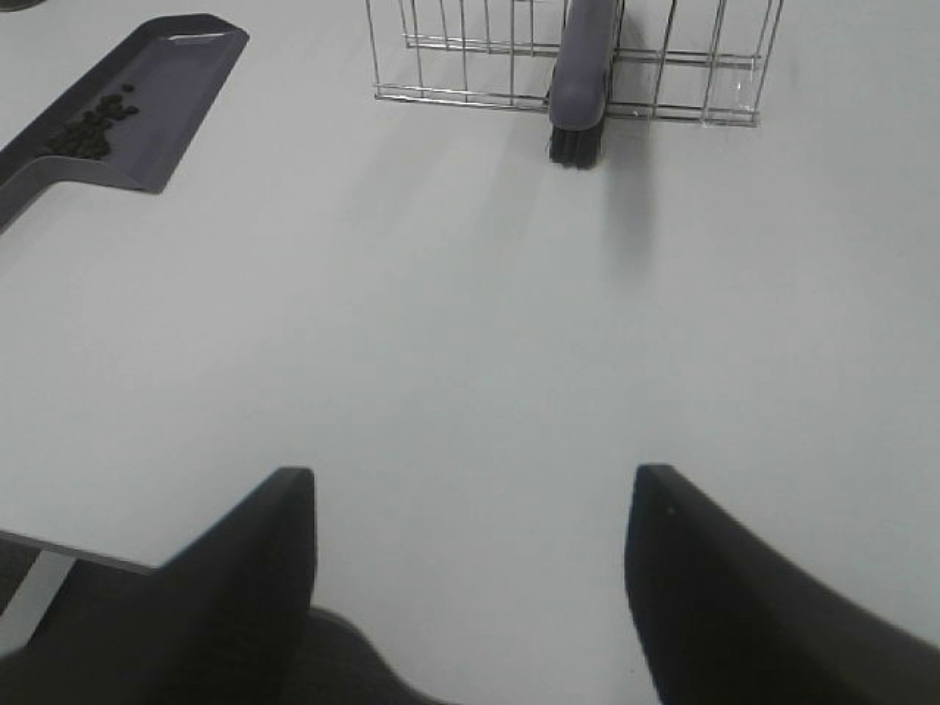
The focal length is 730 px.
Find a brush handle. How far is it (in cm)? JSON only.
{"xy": [585, 55], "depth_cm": 38.1}
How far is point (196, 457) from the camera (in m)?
0.390
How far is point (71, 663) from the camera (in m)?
0.066
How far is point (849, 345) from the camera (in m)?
0.419
